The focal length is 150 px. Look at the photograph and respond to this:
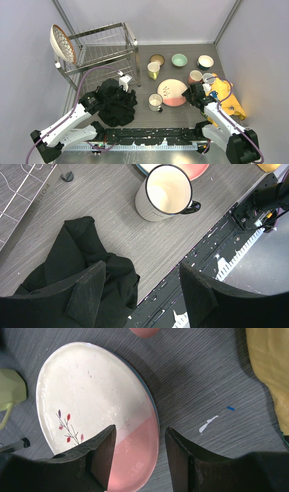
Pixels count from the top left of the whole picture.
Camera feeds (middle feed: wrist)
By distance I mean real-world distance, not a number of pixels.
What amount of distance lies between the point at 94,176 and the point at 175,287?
311mm

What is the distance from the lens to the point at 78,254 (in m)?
0.26

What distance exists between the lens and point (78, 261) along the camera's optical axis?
0.26 metres

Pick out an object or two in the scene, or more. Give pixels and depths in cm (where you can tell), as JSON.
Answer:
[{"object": "black cloth", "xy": [85, 266]}, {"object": "black rail", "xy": [212, 253], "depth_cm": 39.3}, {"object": "white mug", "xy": [164, 191], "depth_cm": 30.8}]

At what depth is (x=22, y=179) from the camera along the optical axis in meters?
0.28

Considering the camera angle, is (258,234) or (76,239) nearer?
(76,239)

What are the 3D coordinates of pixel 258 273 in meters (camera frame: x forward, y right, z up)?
(0.438, 0.341, -0.082)

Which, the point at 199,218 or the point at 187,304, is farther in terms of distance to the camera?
the point at 199,218

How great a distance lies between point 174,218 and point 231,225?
0.17 meters

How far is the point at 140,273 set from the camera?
13.38 inches

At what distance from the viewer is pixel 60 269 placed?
24.5 cm

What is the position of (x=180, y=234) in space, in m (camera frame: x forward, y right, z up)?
(0.368, 0.089, 0.028)

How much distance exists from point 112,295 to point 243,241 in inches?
15.55

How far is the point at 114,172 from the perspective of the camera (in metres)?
0.32

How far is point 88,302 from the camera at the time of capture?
0.10 m

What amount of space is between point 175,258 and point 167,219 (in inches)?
3.83

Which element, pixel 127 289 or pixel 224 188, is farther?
pixel 224 188

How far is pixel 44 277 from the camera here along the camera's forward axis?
0.796 feet
